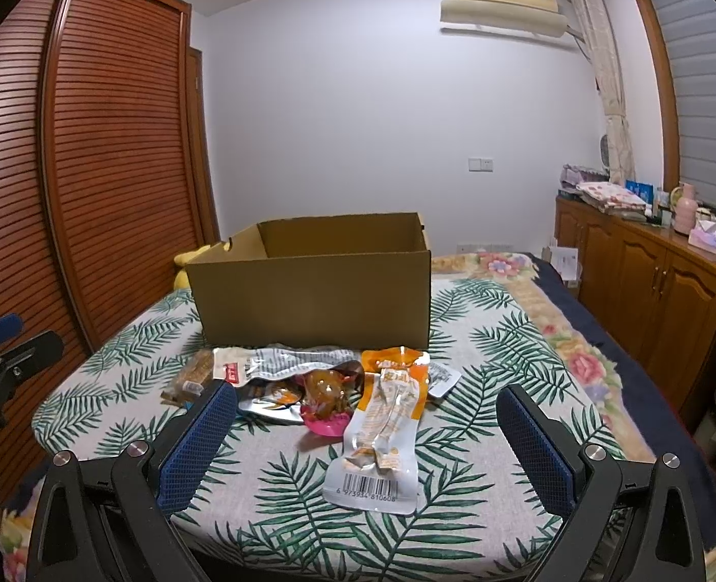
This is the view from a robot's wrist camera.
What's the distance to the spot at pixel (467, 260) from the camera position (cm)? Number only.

136.5

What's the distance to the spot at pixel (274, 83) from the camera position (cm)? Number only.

181.5

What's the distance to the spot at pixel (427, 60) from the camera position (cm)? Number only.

164.3

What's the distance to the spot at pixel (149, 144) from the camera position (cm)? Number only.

89.3

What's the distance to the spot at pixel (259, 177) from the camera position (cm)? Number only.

212.0

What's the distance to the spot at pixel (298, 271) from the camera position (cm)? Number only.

34.3

